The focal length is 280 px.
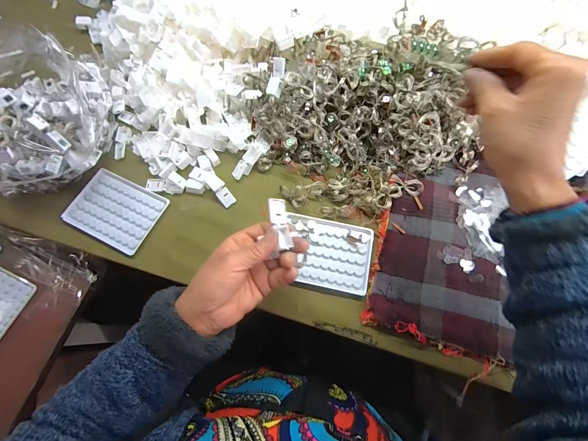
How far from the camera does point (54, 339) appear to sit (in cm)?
40.3

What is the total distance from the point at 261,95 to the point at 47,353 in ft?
1.57

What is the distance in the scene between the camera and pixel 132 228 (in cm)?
41.0

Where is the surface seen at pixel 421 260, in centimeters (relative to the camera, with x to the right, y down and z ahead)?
(17.2, 5.4, 38.3)

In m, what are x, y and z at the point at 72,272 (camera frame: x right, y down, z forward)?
(-0.340, 0.080, 0.436)

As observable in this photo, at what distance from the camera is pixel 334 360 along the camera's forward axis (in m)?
0.59

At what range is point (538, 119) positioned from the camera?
0.688ft

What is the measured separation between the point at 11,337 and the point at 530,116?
66.4 centimetres

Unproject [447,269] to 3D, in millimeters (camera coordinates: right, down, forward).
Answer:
(205, 65, 379)

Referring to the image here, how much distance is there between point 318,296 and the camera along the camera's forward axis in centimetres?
37.8

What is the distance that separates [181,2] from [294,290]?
44.7 centimetres

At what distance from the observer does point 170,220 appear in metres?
0.42

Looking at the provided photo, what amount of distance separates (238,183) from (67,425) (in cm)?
33.2

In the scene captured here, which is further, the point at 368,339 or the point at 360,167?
the point at 360,167

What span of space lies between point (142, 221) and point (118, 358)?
0.651ft

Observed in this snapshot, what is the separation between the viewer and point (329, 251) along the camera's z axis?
1.293 feet

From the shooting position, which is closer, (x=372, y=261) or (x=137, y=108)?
(x=372, y=261)

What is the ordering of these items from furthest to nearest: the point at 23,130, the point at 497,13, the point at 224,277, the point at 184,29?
the point at 497,13, the point at 184,29, the point at 23,130, the point at 224,277

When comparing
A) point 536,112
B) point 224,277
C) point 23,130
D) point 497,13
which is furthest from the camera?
point 497,13

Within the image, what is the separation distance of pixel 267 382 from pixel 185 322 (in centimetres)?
24.2

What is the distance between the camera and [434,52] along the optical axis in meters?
0.37

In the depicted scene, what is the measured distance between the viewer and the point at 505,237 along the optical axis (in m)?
0.23

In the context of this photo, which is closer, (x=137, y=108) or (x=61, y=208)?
(x=61, y=208)
